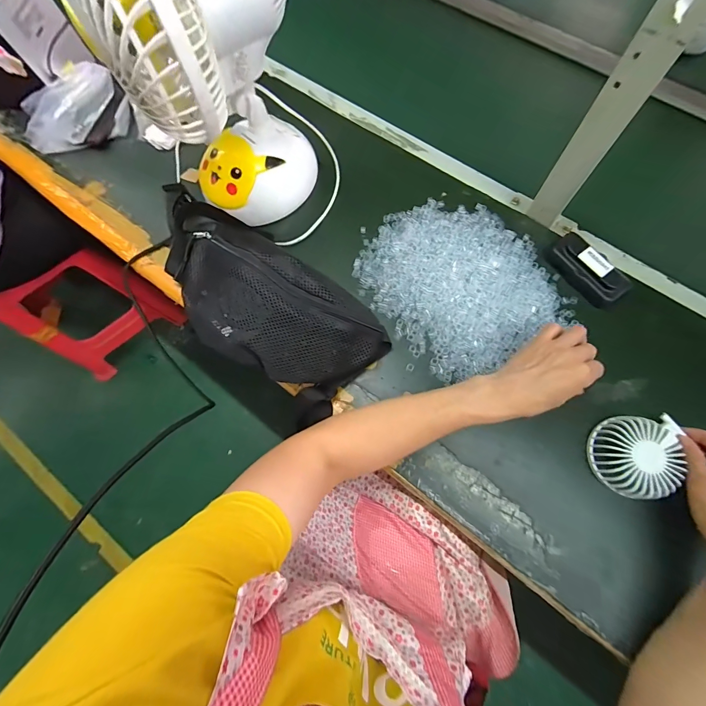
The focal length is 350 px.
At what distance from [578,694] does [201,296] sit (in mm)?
1230

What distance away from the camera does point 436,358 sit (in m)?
0.44

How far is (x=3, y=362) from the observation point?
1.22 m

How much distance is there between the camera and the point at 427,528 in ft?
1.37

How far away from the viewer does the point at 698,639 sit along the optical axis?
33.0cm

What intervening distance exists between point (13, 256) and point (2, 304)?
0.661 ft

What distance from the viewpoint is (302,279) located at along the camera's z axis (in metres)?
0.40

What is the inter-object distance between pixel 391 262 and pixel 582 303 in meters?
0.26

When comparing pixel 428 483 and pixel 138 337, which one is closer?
pixel 428 483

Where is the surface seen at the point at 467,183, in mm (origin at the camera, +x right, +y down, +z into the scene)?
(175, -256, 519)

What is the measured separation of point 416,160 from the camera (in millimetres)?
538

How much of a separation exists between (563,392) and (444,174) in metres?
0.37

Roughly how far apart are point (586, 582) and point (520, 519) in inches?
3.50

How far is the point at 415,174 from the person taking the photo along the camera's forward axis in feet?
1.73

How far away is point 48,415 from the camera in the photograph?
1212 millimetres

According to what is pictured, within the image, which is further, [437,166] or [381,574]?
[437,166]

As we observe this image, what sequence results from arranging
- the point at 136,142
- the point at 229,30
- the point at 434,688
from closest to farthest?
the point at 434,688
the point at 229,30
the point at 136,142

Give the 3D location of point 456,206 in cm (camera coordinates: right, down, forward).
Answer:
(15.2, -21.2, 49.6)

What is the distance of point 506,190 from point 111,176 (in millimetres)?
645

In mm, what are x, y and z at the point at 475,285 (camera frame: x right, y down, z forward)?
(160, -88, 442)

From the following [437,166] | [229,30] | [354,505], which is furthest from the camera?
[437,166]

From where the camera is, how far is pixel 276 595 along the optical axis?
227 mm

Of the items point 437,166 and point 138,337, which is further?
point 138,337
